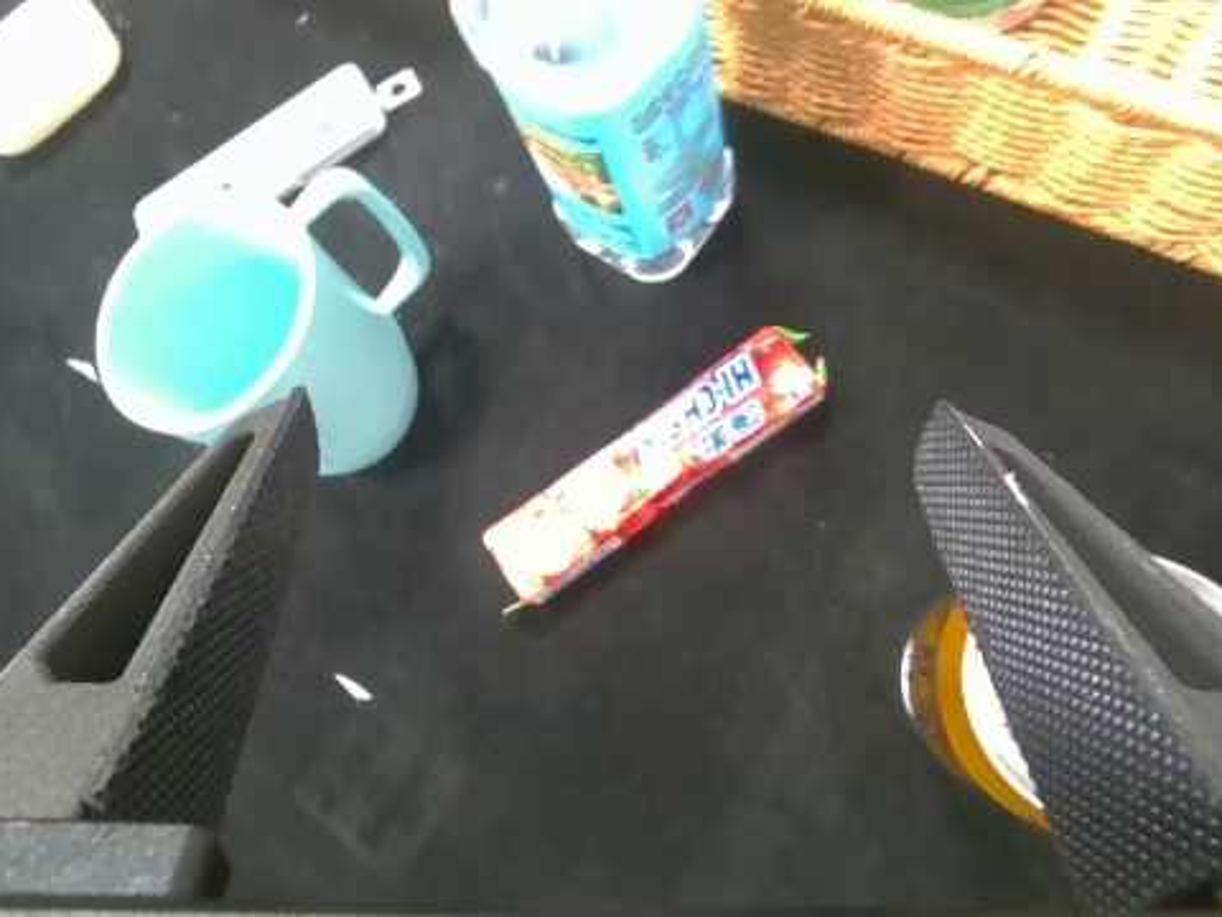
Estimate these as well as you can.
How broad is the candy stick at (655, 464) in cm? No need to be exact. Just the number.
3

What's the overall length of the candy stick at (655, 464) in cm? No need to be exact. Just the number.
13

